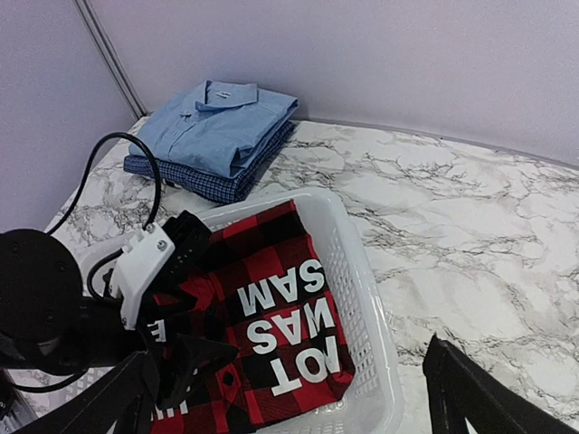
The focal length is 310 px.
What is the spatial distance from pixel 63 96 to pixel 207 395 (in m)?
0.752

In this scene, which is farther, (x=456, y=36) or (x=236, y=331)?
(x=456, y=36)

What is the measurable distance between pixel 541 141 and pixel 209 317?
0.604 metres

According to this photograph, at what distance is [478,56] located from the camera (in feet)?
1.217

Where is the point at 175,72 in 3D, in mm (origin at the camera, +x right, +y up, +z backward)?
(-253, 338, -663)

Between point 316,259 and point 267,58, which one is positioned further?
point 267,58

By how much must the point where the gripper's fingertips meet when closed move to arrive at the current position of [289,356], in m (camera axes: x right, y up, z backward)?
(0.007, -0.093, -0.203)

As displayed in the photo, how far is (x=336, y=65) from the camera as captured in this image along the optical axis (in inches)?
19.71

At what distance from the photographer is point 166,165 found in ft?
1.644

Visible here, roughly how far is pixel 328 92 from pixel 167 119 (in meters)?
0.309

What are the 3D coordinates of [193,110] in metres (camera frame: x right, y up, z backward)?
(-0.167, 0.194, -0.547)

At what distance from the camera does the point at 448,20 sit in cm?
35.2

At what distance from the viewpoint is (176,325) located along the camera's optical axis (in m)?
0.341

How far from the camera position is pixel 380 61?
1.502 feet

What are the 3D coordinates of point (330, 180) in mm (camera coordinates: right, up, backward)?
(76, 54, -485)

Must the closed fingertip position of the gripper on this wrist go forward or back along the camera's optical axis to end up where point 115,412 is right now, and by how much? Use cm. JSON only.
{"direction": "back", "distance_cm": 3.0}

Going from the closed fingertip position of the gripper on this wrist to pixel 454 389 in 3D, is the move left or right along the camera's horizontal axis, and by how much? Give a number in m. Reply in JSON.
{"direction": "right", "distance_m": 0.050}

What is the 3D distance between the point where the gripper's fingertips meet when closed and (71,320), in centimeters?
10.6

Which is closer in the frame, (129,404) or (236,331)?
(129,404)

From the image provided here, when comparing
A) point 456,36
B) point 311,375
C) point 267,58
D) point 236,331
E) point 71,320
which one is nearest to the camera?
point 71,320

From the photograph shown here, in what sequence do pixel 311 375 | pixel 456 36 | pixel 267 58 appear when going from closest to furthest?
pixel 311 375 < pixel 456 36 < pixel 267 58

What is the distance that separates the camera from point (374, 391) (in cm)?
21.6

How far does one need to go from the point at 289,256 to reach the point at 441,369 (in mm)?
271

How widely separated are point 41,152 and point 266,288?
662mm

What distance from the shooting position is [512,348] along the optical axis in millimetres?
264

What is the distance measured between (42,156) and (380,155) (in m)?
0.755

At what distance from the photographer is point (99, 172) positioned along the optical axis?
2.218ft
